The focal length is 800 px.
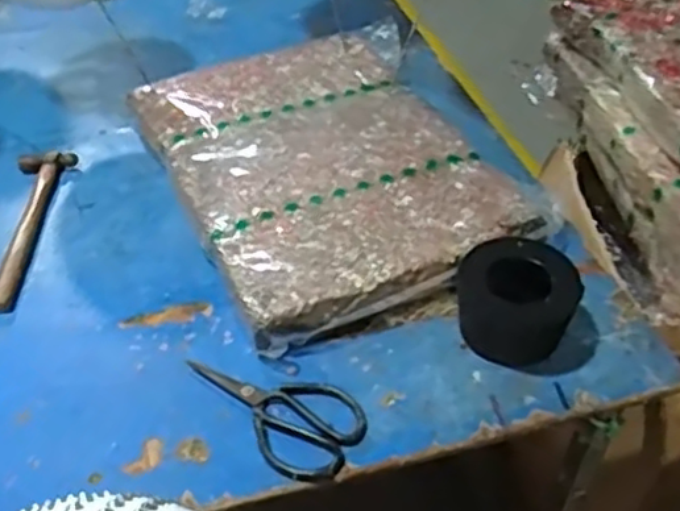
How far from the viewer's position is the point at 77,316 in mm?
869

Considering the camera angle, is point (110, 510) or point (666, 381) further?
point (666, 381)

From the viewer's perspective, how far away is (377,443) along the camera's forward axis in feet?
2.468

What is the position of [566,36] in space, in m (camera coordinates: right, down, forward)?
(0.331, -0.322, 1.178)

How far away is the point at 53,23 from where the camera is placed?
1.401 m

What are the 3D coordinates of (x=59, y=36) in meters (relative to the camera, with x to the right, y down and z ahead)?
(-0.488, -0.382, 1.369)

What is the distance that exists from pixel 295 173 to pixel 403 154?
137mm

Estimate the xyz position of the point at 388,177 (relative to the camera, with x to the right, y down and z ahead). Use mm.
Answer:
(57, -94, 954)

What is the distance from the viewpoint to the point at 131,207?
101.7 centimetres

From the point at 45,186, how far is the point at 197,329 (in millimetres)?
347

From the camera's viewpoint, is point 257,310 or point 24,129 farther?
point 24,129

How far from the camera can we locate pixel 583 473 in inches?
37.55

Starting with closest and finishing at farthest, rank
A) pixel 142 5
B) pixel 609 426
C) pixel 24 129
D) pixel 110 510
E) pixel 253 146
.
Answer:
pixel 110 510, pixel 609 426, pixel 253 146, pixel 24 129, pixel 142 5

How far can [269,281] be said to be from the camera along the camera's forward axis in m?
0.822

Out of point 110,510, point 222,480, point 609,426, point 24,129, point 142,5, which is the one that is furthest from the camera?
point 142,5

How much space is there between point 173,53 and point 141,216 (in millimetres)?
459

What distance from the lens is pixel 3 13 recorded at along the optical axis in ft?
4.883

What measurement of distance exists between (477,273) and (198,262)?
1.075ft

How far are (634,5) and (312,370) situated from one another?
716 mm

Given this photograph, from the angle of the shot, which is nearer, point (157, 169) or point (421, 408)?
point (421, 408)

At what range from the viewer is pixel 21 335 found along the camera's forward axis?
33.44 inches

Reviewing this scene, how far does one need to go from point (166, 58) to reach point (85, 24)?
17.9 centimetres

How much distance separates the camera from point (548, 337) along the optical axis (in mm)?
800
